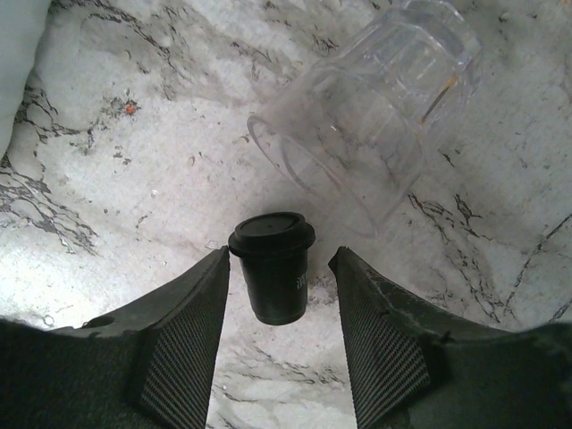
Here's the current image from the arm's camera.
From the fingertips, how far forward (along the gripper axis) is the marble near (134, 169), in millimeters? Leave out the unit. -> 38
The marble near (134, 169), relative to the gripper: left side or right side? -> left
